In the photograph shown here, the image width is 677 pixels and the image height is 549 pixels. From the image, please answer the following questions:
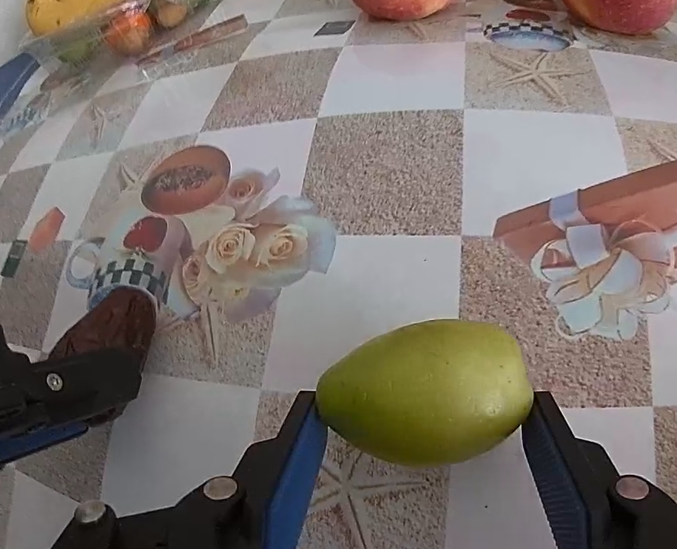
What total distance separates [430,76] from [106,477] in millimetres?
221

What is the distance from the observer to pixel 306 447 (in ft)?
0.327

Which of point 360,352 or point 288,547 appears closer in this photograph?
point 288,547

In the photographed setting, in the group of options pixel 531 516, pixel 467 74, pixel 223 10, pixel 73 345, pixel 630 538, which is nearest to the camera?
pixel 630 538

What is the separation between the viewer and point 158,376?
0.538ft

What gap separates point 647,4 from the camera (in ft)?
0.529

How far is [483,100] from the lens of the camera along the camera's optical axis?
179 millimetres

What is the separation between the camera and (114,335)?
147 millimetres

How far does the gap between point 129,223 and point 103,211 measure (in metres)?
0.026

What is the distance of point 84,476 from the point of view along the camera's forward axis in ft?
0.498

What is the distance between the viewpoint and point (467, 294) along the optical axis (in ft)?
0.477

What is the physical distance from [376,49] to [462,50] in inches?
1.76

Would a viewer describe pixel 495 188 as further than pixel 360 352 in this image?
Yes

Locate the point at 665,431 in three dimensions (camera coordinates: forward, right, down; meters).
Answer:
(0.106, 0.098, 0.049)

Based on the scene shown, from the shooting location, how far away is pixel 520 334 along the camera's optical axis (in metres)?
0.135

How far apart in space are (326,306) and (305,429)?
0.205ft

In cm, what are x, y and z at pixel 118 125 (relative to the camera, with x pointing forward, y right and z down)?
(25.1, -14.1, -9.2)

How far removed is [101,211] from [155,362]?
0.098 metres

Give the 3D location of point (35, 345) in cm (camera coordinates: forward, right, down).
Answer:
(19.2, -15.6, 3.4)

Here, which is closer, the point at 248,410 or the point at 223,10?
the point at 248,410

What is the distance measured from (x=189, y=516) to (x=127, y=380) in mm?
73

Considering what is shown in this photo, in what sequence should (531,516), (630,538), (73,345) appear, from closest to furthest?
(630,538), (531,516), (73,345)

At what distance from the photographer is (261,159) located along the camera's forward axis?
19.7 cm
